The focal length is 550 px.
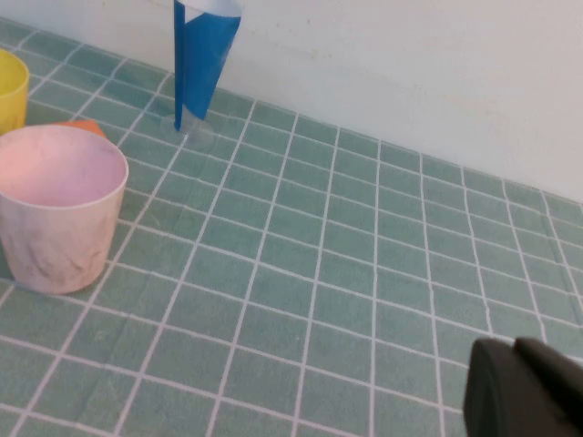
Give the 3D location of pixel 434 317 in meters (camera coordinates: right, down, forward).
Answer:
(0.123, 0.076, 0.453)

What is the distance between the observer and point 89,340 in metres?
0.349

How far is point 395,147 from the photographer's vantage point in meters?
0.634

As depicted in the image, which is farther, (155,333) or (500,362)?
(155,333)

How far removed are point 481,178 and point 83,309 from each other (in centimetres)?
46.4

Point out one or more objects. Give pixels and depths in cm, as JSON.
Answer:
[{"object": "dark blue paper cone", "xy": [202, 57], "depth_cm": 47.0}]

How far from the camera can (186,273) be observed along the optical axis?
0.411m

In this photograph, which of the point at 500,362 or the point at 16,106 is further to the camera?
the point at 16,106

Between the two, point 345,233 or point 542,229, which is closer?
point 345,233

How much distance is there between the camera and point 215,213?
0.468 metres

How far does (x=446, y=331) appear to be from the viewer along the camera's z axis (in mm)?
445

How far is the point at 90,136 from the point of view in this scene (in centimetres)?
35.4

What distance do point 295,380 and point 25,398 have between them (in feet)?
0.540

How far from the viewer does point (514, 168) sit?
0.642 m

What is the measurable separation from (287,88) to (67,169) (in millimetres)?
309

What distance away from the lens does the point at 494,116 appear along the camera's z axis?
604 millimetres

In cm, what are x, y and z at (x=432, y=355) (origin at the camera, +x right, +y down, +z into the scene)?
(11.3, 10.0, 42.3)

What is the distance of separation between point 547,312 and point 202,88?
37.0cm
